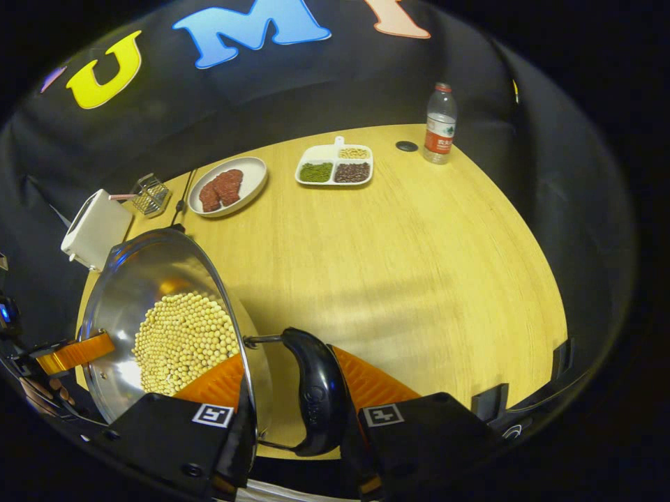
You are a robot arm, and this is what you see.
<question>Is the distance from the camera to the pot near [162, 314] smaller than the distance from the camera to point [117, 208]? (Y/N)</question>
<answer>Y</answer>
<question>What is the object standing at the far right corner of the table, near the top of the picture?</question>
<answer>It is a clear plastic bottle with a red and white label.</answer>
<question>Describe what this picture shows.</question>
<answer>A fisheye view shows a gripper with orange fingers at a light wooden table holding a metal pot of yellowish beans, a plate of dark red food, a divided white dish and a plastic bottle.</answer>
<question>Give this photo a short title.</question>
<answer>Gripper beside a pot of beans</answer>
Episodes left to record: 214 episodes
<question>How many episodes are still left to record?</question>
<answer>There are 214 episodes left to record.</answer>
